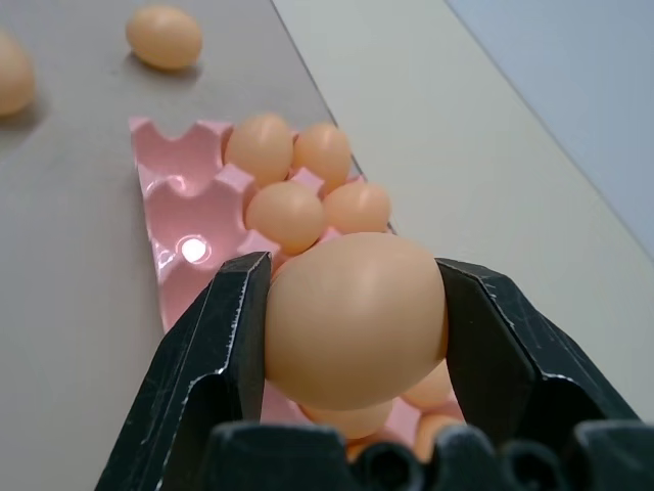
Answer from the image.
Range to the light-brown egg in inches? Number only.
3
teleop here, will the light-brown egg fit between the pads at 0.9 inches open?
no
